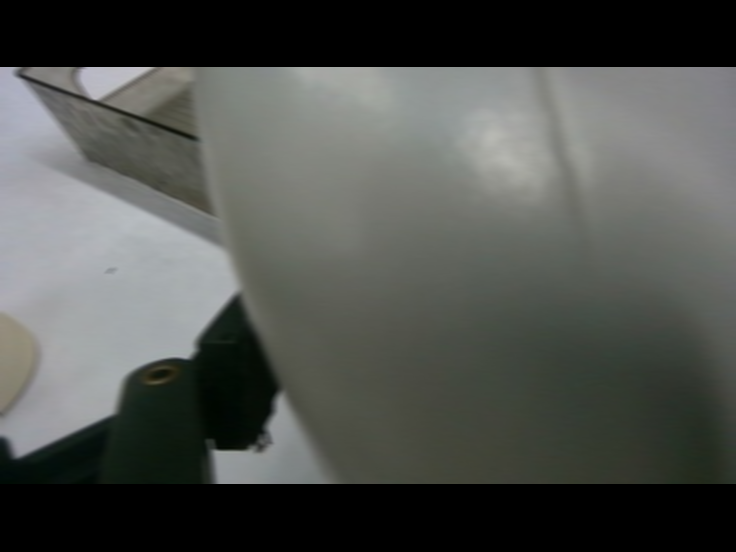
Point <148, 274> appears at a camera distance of 260 mm.
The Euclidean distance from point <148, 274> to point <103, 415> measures 95 mm.
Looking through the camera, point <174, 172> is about 264 mm away.
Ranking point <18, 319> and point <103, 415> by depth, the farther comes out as point <18, 319>.
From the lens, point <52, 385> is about 215 mm away.
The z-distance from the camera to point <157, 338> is 232 mm.
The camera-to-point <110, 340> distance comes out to 231 mm.
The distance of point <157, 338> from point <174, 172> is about 116 mm.
